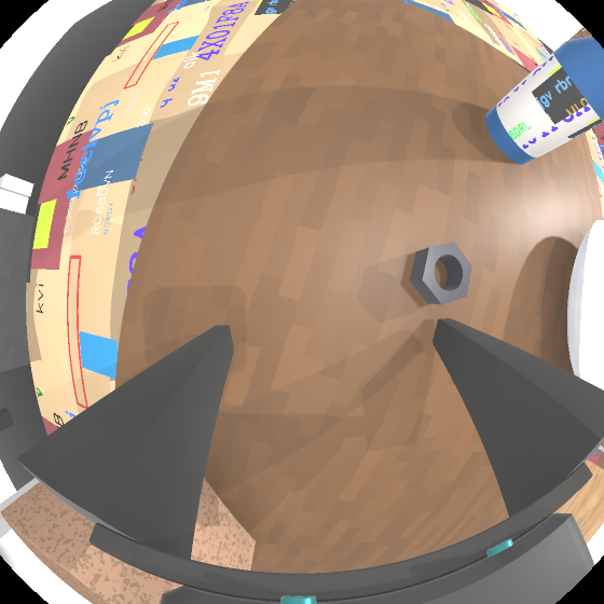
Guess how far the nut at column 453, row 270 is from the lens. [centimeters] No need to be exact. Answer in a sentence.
Relative to the camera, the nut at column 453, row 270 sits at a depth of 10cm.
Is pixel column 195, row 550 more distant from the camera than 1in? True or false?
True
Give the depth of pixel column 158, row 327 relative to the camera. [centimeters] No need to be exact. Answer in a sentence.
In this image, the depth of pixel column 158, row 327 is roughly 11cm.
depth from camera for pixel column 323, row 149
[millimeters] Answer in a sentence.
Pixel column 323, row 149 is at a depth of 106mm.
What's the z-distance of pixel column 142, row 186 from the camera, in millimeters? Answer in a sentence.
The distance from the camera to pixel column 142, row 186 is 106mm.
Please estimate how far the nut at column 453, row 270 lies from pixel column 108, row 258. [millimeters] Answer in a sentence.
The actual distance between the nut at column 453, row 270 and pixel column 108, row 258 is close to 184mm.
